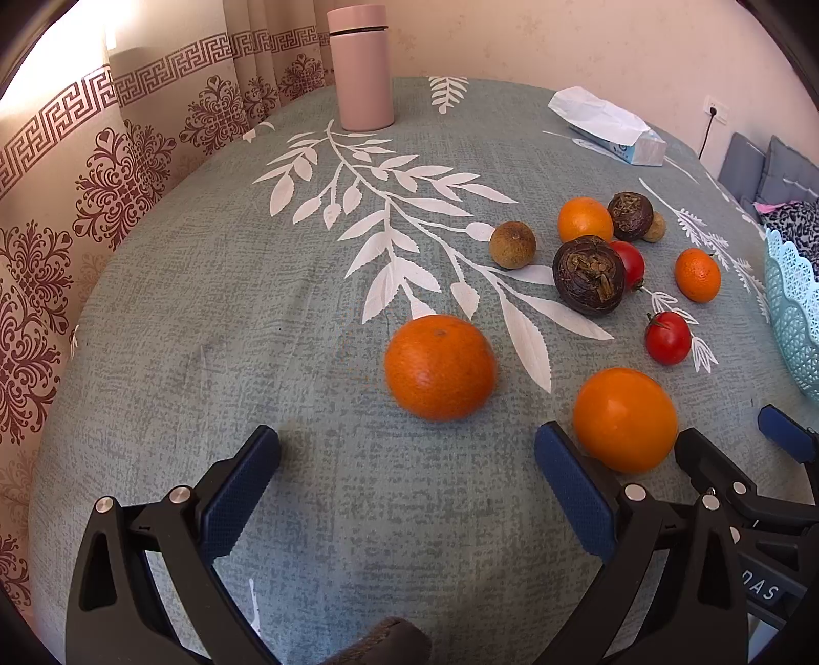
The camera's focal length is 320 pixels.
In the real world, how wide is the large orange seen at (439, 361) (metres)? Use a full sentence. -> The real-world width of the large orange seen at (439, 361) is close to 0.038 m.
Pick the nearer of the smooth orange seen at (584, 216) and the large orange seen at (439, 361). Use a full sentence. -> Looking at the smooth orange seen at (584, 216) and the large orange seen at (439, 361), what sits nearer the lens is the large orange.
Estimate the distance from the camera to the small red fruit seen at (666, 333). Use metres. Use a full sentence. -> Relative to the camera, the small red fruit seen at (666, 333) sits at a depth of 0.117 m.
